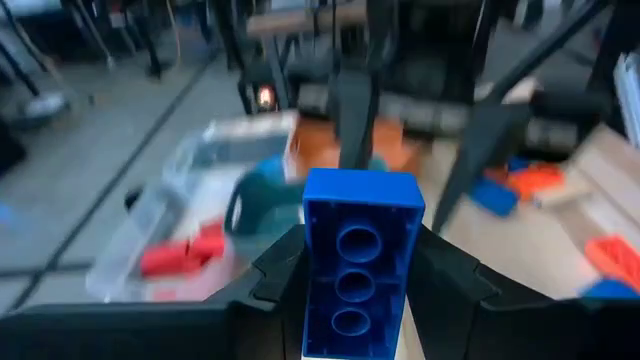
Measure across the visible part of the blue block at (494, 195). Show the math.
Physical size ≈ 3.9 cm
Edges: (487, 209), (500, 185)
Size in the image = √((500 − 487)² + (209 − 185)²) = 27 px
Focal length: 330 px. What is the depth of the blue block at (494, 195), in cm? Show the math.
Distance from the camera = focal length × physical size / size in the image = 330 × 3.9 / 27 = 47.7 cm
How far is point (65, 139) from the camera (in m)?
3.096
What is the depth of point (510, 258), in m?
0.377
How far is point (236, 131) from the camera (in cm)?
71.1
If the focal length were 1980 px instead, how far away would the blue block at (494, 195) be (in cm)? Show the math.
Distance from the camera = focal length × physical size / size in the image = 1980 × 3.9 / 27 = 286.0 cm
